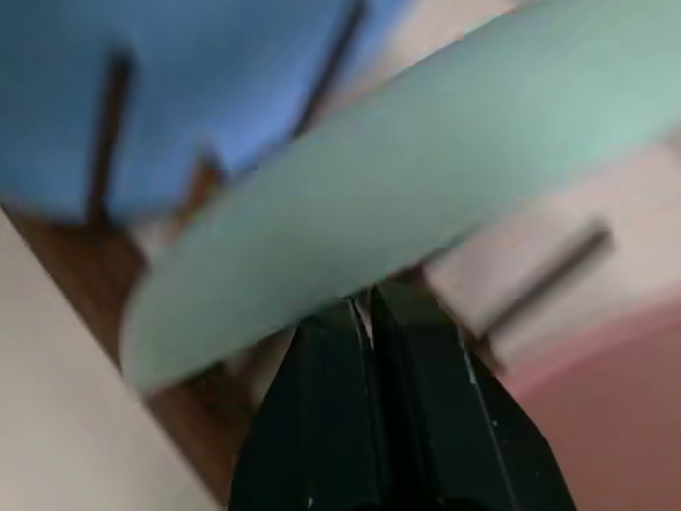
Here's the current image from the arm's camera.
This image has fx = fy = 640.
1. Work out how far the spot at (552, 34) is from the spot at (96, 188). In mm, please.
Approx. 154 mm
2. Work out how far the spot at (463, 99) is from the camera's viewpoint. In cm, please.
Approx. 7.5 cm
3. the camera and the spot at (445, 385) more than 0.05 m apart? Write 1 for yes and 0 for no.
1
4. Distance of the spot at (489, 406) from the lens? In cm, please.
Approx. 6.7 cm
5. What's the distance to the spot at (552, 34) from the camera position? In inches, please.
Approx. 3.0 in
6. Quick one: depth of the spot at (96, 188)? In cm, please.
Approx. 19.3 cm
